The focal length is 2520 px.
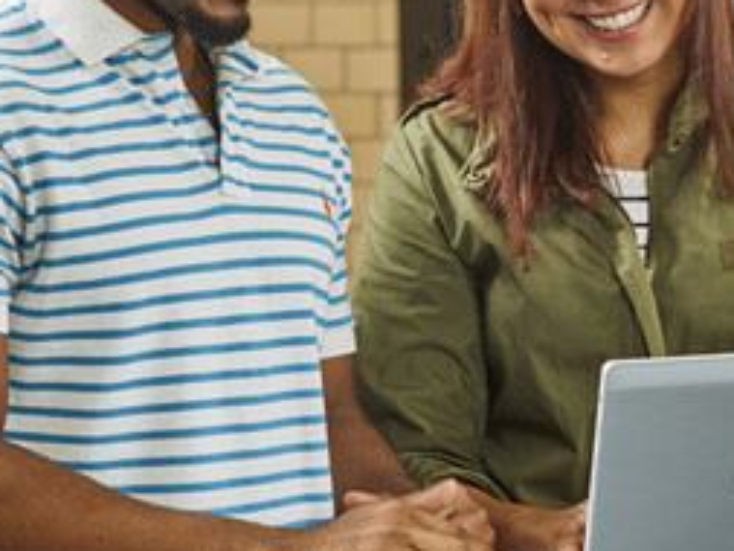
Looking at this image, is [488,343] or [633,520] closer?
[633,520]

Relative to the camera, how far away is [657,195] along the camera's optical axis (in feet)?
8.11

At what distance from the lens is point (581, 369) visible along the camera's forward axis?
242 cm

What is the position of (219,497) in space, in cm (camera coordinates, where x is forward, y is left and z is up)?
(210, 12, -18)

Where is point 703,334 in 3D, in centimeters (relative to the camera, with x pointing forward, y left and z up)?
(243, -33, -6)

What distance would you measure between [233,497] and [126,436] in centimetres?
12

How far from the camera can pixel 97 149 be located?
6.77ft

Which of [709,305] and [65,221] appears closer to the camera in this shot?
[65,221]

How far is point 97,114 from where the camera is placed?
2078mm

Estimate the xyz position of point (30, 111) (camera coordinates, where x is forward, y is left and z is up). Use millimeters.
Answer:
(2029, 270, 132)

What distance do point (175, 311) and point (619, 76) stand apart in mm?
644

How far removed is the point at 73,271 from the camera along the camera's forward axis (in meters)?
2.02

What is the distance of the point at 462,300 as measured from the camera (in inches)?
96.2

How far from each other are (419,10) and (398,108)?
277mm

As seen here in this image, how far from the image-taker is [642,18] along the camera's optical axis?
2450 millimetres

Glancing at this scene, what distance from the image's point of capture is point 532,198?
7.98ft

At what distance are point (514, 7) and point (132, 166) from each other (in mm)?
588

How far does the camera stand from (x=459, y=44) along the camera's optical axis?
103 inches

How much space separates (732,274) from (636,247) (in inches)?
3.8

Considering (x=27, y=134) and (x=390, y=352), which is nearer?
(x=27, y=134)

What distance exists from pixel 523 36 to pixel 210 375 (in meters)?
0.62
